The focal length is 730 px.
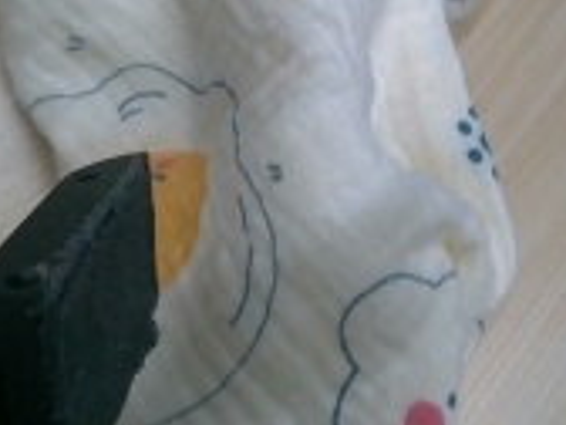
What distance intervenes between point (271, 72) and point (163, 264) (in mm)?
42

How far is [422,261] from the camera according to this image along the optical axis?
134mm

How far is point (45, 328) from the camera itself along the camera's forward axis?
2.71 inches

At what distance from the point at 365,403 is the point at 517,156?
0.358 feet

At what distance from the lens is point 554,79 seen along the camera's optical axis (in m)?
0.227

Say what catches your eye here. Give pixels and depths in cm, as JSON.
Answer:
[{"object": "cloth", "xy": [281, 143], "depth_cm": 12.6}]

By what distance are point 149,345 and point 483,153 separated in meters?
0.093

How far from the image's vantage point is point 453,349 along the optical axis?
5.23 inches

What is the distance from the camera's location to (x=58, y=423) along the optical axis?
0.235ft

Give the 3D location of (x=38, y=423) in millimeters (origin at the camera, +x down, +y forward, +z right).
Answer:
(20, 71, -23)

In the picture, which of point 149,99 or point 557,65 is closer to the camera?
point 149,99

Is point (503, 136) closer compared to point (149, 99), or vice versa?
point (149, 99)

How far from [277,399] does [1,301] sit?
0.074 m

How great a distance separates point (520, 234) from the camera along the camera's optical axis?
7.93 inches

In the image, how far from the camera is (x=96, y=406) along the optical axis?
3.19 inches

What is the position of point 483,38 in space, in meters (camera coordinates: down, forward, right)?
(-0.054, 0.222, 0.063)

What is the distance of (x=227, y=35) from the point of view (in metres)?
0.142
